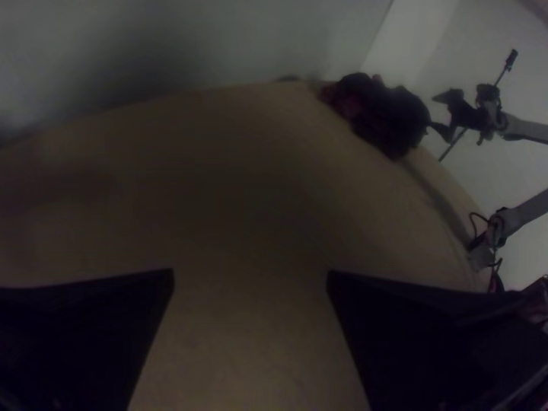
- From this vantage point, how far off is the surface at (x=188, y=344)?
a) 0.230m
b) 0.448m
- a)
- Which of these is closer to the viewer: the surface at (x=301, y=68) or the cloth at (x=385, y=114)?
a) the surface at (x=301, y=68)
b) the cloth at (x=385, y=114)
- b)
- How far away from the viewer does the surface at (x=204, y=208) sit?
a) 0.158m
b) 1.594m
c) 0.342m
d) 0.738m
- c)
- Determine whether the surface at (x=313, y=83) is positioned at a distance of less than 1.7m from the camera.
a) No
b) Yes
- b)
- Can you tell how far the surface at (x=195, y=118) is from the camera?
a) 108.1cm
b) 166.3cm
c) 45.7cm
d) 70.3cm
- c)
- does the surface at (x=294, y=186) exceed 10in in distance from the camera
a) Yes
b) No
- a)
